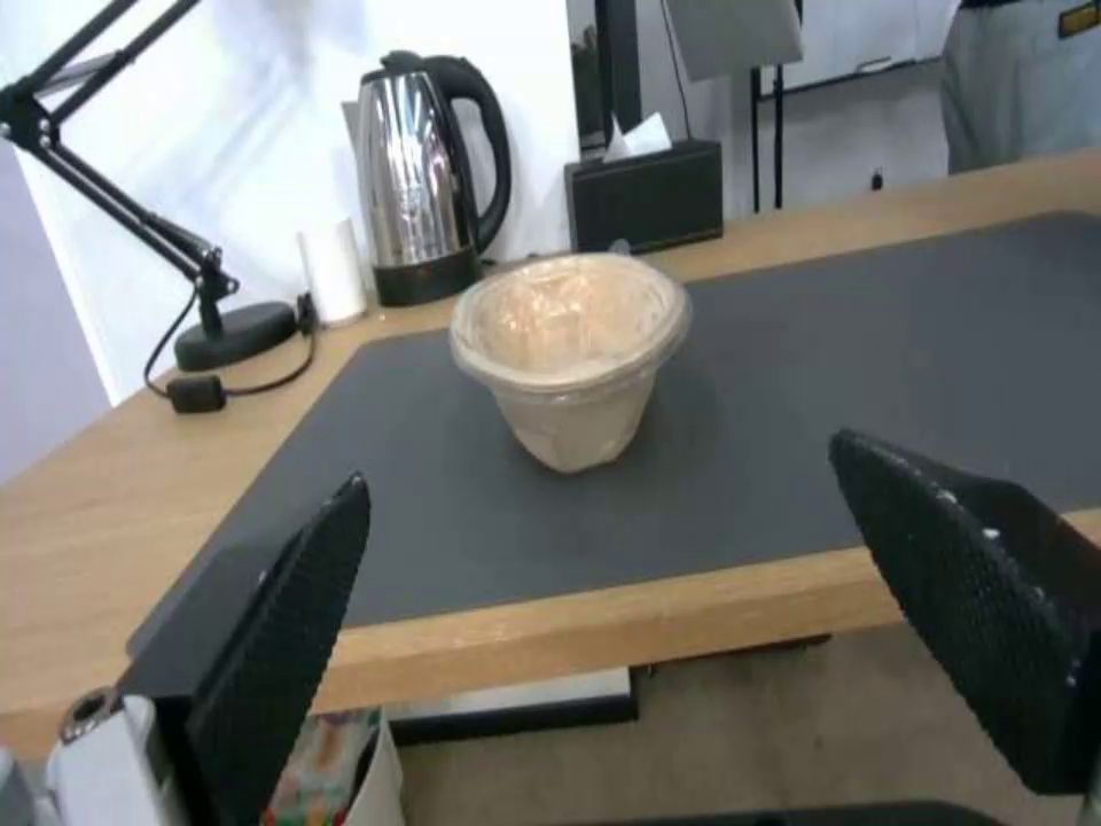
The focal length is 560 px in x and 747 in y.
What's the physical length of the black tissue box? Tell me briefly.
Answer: It's about 198mm long.
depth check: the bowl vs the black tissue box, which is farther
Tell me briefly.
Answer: The black tissue box, it's more distant.
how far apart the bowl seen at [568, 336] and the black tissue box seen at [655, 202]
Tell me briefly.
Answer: Just about 358mm.
